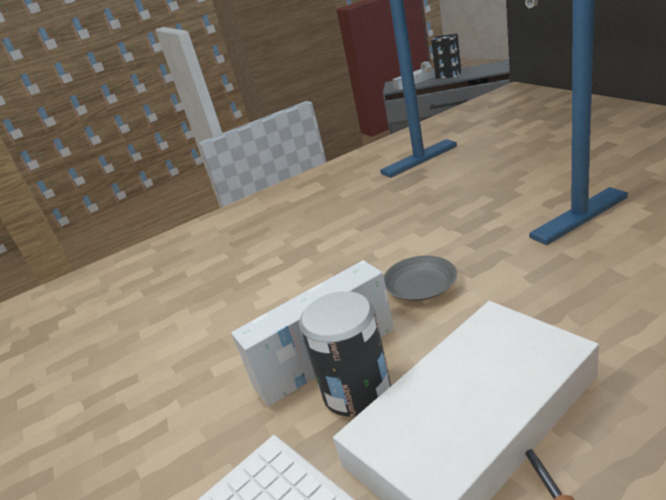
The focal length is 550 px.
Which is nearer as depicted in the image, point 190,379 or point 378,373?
point 378,373

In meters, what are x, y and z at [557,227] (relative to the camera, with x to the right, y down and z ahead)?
(0.300, -0.030, 0.744)

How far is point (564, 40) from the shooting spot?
1.149 m

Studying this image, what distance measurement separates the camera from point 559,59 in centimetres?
117.8

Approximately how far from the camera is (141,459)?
0.571 m

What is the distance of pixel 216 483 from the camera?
1.721 ft

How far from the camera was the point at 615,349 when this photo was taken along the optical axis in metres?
0.560

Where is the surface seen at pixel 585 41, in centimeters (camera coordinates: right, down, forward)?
(28.9, -23.8, 64.1)

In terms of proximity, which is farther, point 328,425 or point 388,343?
point 388,343

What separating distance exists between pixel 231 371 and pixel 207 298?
0.178 meters

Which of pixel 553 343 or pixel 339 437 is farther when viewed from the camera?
pixel 553 343

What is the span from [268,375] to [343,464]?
125 mm

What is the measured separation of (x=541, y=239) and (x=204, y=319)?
1.534 feet

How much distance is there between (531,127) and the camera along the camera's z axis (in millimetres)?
1071

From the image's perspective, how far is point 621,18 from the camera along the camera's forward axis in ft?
3.359

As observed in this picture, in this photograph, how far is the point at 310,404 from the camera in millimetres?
585

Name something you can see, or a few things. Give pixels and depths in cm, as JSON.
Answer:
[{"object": "can", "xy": [345, 351], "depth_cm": 50.7}, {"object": "box", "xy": [467, 416], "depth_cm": 47.7}, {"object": "bowl", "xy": [420, 278], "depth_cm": 72.8}]

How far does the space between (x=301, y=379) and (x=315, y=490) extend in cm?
14.6
